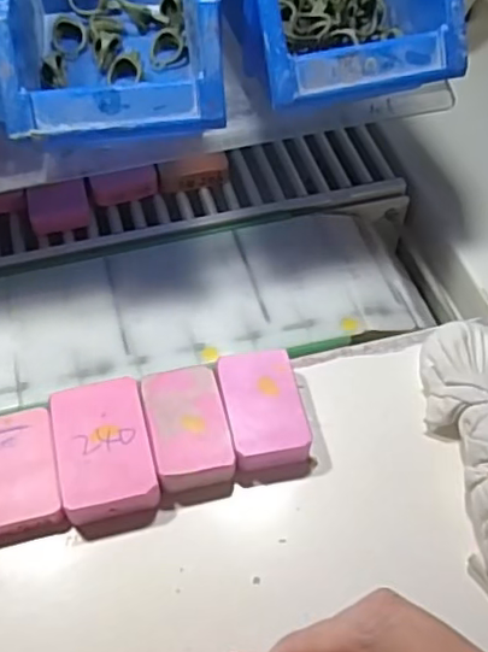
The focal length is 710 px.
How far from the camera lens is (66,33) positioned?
47.8 centimetres

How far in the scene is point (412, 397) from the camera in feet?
1.497

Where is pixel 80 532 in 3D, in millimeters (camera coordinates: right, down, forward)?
(-94, 119, 401)

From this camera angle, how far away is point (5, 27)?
1.221 ft

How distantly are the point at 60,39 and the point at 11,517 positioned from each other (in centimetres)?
31.5

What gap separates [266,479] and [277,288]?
13.8 cm

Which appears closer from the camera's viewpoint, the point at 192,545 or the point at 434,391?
the point at 192,545

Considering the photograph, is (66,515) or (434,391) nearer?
(66,515)

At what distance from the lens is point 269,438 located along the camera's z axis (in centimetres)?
40.8

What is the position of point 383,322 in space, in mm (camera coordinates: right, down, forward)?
(95, -2, 486)

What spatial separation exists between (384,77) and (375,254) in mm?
141

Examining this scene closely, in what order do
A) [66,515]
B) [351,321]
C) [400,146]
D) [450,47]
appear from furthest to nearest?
[400,146] > [351,321] > [450,47] > [66,515]

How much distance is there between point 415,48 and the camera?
425 millimetres

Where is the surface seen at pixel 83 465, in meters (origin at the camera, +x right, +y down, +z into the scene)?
(-0.091, 0.079, 0.396)

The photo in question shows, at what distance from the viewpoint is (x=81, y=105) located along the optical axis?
0.389 metres

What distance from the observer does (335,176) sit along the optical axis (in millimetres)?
574

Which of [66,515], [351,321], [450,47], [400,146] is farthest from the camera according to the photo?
[400,146]

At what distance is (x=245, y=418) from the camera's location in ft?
1.361

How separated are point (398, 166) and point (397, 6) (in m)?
0.139

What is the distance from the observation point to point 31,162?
420 millimetres

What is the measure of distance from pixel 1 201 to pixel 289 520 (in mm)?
325

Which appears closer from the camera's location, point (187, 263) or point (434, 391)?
point (434, 391)

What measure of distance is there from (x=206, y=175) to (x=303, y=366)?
18.1 centimetres
